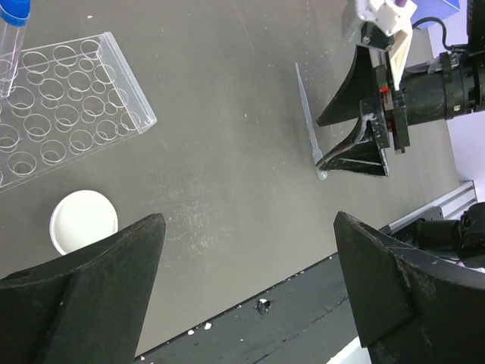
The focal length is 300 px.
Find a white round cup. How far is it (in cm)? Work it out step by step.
Location: (85, 218)
Edges: (50, 231), (112, 205)
Apparent size = sqrt((112 - 50)^2 + (231 - 205)^2) = 67 px
Real size ≈ 4.8 cm
Depth = focal length * real size / apparent size = 300 * 4.8 / 67 = 21.5 cm
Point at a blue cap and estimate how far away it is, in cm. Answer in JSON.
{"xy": [17, 17], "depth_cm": 15.5}
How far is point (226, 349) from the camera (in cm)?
28.3
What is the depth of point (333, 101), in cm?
35.4
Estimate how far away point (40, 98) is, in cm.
21.9
